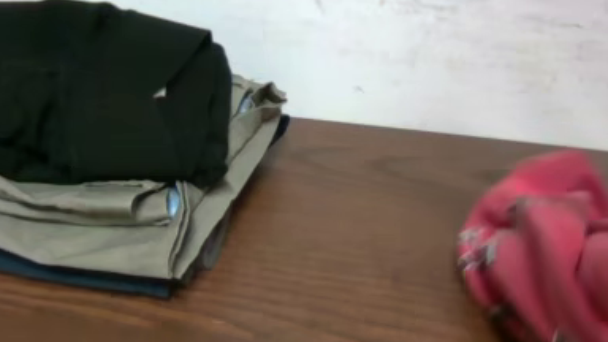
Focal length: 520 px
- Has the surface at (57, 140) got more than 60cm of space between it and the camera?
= No.
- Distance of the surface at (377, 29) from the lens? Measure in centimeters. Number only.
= 55.7
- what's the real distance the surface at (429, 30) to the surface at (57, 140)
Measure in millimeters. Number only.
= 384
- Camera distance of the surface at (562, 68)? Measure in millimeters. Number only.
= 562
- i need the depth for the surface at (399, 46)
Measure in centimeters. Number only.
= 56.4
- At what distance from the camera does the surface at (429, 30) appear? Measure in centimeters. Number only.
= 55.3
